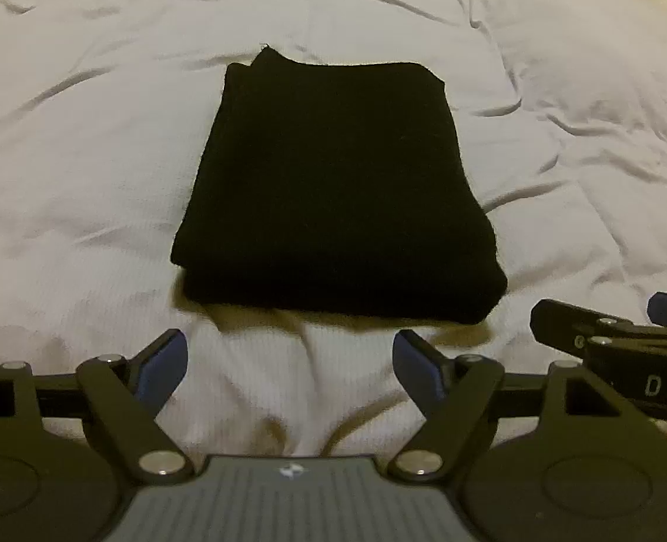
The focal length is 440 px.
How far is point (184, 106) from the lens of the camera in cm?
38.9

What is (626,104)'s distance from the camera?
512 millimetres

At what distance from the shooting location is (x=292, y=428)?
232 millimetres

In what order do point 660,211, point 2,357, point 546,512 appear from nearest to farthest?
1. point 546,512
2. point 2,357
3. point 660,211

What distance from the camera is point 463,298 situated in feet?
0.87

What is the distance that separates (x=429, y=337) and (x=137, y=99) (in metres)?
0.36

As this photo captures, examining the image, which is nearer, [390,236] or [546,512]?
[546,512]

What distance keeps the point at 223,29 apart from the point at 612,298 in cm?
59.0

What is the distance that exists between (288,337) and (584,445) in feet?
0.70

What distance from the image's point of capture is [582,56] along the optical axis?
545 millimetres

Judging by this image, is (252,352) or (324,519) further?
(252,352)

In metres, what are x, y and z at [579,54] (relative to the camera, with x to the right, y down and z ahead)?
(0.401, -0.328, 0.549)

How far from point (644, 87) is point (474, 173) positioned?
45.1 centimetres

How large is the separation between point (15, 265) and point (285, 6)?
1.953 ft

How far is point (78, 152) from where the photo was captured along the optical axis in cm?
32.8

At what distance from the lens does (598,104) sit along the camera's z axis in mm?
510

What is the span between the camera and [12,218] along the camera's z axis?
271 mm

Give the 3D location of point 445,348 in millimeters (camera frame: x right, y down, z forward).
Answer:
(71, 49, 268)

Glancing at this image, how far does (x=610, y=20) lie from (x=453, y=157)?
0.67 meters

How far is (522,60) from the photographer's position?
0.57m

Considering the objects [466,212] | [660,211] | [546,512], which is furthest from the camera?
[660,211]

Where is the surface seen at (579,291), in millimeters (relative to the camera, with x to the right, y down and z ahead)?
(197, 20, 309)

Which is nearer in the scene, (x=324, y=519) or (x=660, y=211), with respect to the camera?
(x=324, y=519)
